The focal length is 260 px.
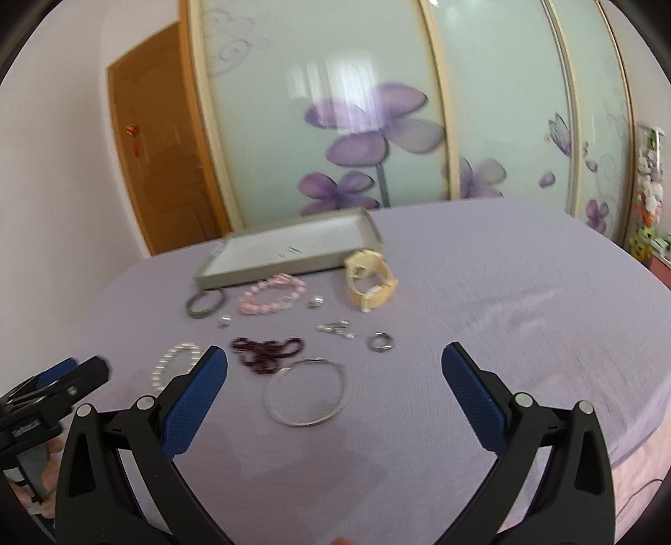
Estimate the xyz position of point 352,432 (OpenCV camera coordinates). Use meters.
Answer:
(0.013, 0.120, 0.167)

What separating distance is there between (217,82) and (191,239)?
114.4 cm

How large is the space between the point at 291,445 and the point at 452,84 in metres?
1.228

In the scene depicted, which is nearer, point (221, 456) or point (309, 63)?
point (221, 456)

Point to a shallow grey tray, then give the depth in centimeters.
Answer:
[269,272], 38.7 centimeters

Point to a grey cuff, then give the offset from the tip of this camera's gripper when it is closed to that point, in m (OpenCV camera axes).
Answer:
(206, 302), offset (-0.203, 0.010, 0.238)

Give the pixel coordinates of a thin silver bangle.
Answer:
(306,390)

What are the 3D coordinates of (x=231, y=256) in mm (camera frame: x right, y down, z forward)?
(-208, -32, 489)

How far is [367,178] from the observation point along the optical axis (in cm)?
89.7

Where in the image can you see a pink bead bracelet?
(273, 293)

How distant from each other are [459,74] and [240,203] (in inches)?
42.64

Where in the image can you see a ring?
[381, 342]

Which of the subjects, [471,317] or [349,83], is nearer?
[471,317]

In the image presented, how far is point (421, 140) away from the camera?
81.7 centimetres

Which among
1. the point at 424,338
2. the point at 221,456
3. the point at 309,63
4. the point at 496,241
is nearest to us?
the point at 221,456

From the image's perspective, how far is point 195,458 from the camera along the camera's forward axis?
142 mm

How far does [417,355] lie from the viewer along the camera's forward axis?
0.734ft

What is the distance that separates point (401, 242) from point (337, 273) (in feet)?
0.448

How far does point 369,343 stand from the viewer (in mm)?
250

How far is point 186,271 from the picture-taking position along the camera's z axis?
0.506 meters

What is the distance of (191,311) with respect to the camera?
0.340 metres

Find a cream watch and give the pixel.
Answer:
(371,281)

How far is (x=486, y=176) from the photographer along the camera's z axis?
0.941 meters
